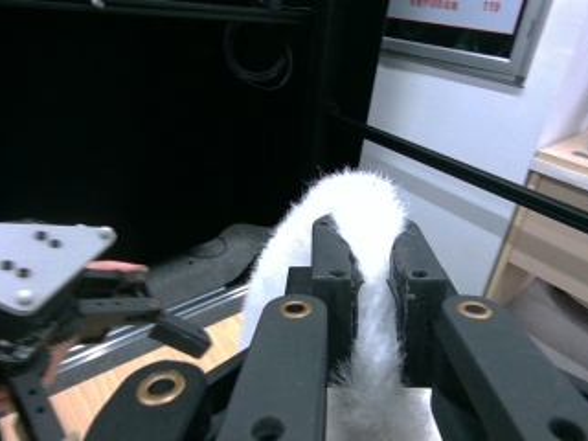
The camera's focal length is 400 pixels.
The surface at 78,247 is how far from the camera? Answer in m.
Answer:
0.22
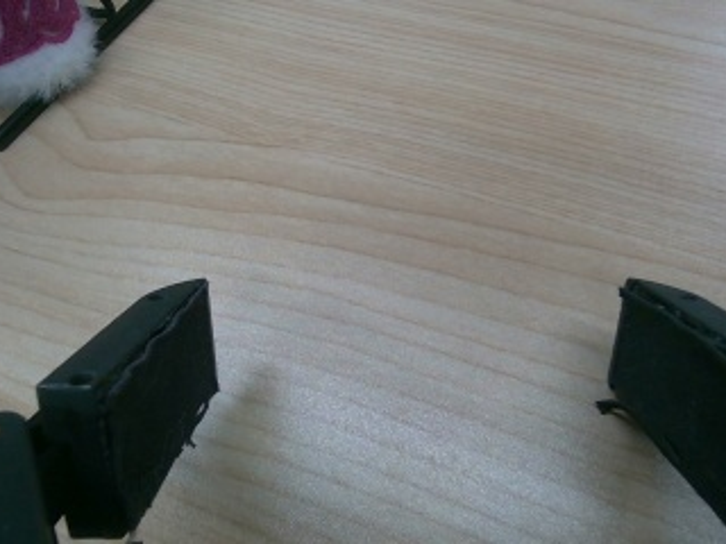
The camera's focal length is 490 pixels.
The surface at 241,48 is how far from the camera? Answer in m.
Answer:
0.17
